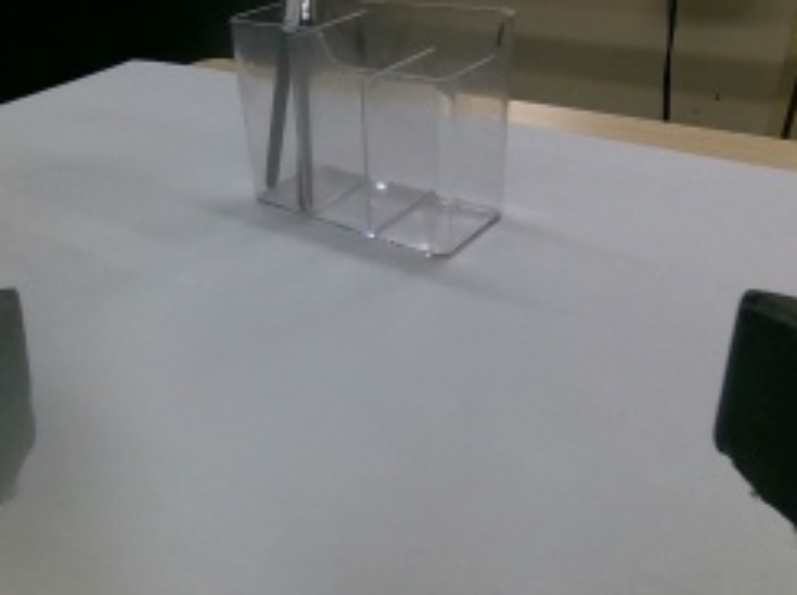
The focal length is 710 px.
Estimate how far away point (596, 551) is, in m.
0.19
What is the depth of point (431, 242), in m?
0.32
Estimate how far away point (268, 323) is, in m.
0.29
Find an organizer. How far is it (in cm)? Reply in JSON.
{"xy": [375, 121], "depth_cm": 31.3}
